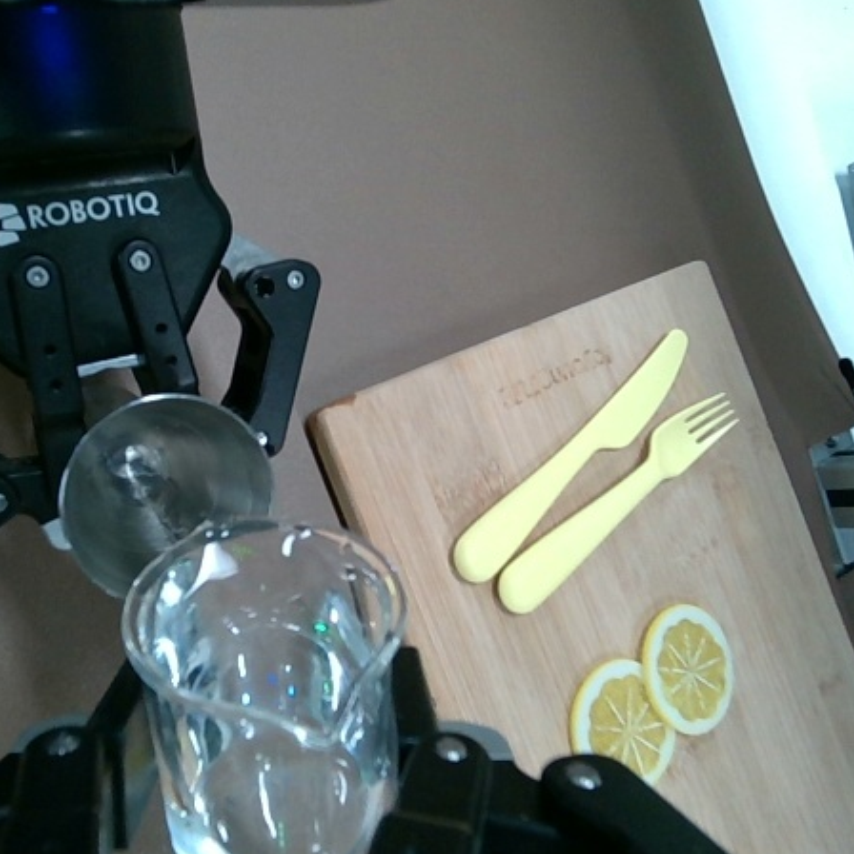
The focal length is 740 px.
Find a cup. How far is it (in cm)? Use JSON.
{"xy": [262, 628], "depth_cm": 15.0}
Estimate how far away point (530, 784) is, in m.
0.114
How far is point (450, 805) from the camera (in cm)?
10.1
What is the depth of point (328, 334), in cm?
32.3
